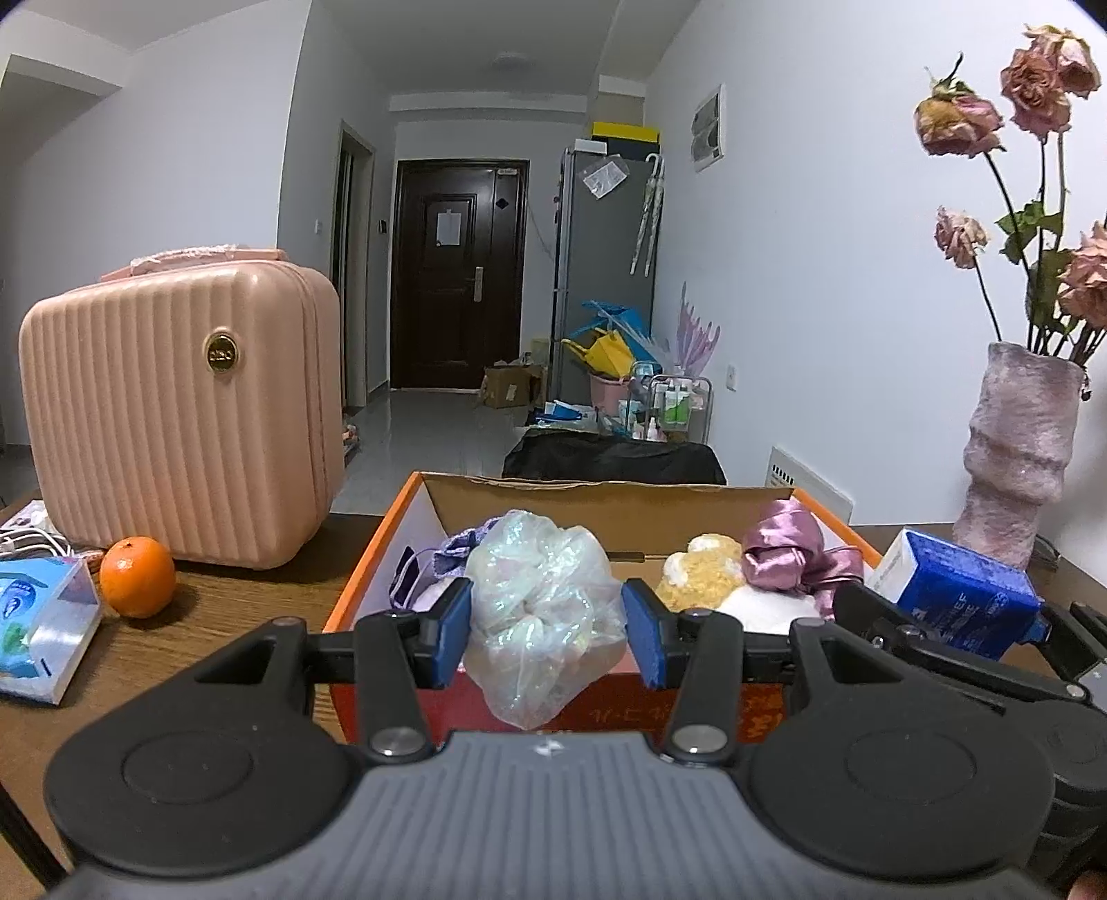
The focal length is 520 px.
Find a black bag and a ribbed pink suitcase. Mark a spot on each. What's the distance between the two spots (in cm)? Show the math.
Black bag: pixel (555, 454), depth ≈ 116.3 cm
Ribbed pink suitcase: pixel (182, 385), depth ≈ 29.3 cm
Difference in the image plane ≈ 26.9 cm
Depth difference = 116.3 − 29.3 = 87.0 cm
Straight-line distance = √(difference in the image plane² + depth difference²) = √(26.9² + 87.0²) = 91.1 cm
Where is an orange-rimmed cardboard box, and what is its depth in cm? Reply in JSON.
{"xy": [640, 523], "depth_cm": 42.4}
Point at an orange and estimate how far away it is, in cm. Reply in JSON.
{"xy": [136, 570], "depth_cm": 26.7}
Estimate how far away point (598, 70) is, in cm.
282.1
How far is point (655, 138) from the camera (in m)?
2.566
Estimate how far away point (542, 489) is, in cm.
41.3
